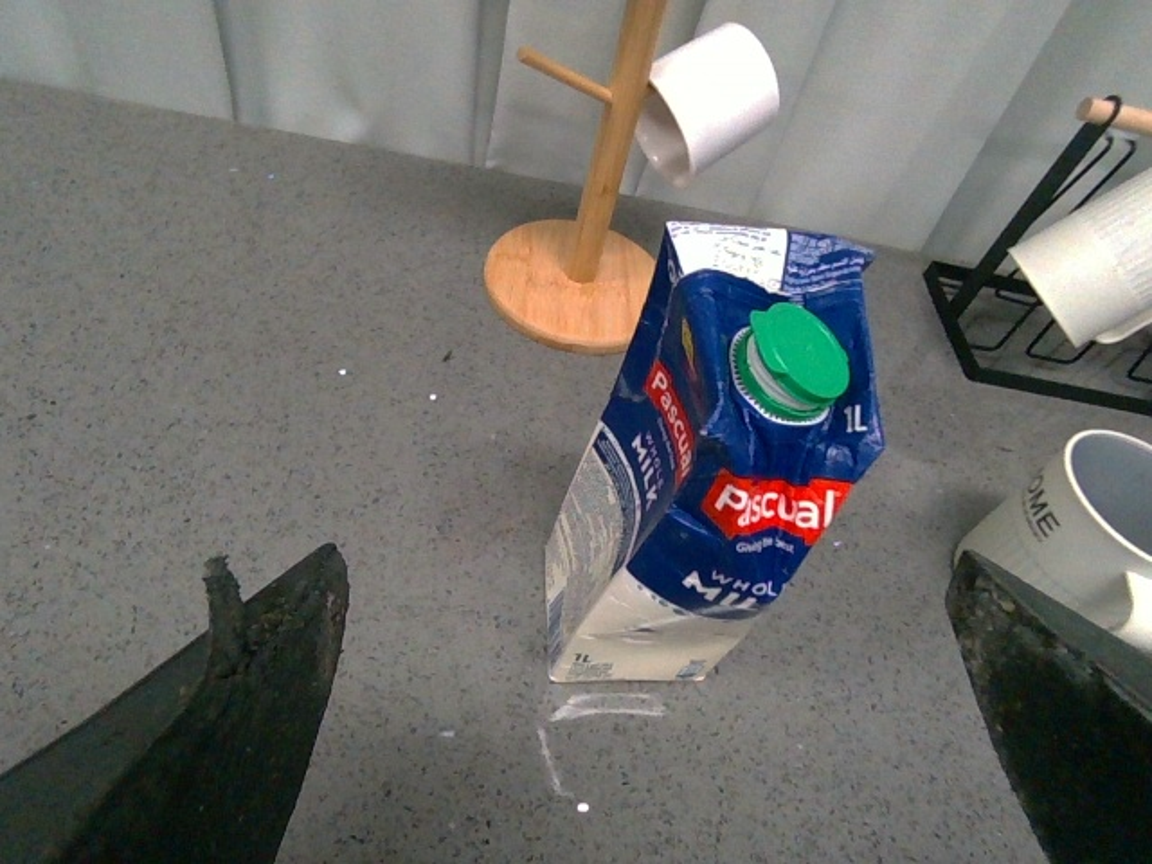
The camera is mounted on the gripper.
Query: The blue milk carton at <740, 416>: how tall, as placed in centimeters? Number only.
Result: 20.3
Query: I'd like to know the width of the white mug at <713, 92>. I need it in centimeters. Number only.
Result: 8.7
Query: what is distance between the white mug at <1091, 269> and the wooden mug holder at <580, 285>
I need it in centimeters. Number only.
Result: 32.1
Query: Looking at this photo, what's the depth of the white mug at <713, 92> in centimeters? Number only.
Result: 39.6
